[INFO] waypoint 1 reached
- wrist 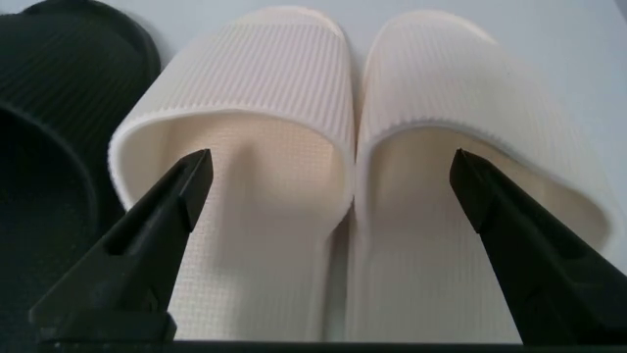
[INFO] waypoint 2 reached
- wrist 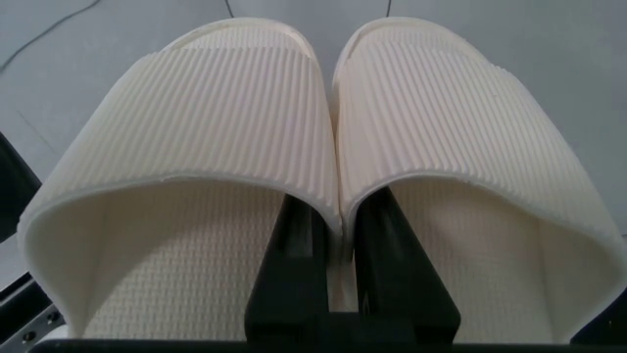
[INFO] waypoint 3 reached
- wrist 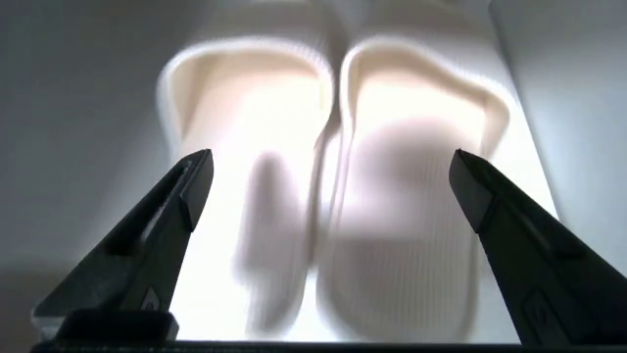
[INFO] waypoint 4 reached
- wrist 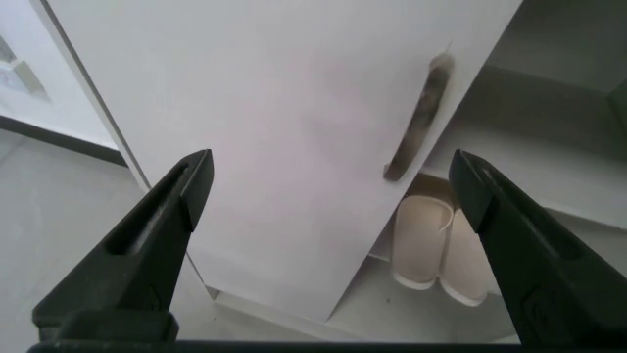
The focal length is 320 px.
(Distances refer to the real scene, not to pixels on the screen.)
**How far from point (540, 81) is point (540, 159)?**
roughly 10.8 cm

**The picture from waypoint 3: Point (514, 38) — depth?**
roughly 20.6 cm

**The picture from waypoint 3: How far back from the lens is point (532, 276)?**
roughly 8.1 cm

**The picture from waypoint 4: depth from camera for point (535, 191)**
roughly 31.9 cm

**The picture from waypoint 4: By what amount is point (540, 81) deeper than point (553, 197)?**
roughly 7.3 cm

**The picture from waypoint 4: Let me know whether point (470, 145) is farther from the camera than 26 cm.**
yes

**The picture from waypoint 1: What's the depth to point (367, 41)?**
roughly 21.7 cm

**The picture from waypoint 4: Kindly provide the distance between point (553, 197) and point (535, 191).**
roughly 1.6 cm

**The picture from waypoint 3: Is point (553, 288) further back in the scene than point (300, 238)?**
no

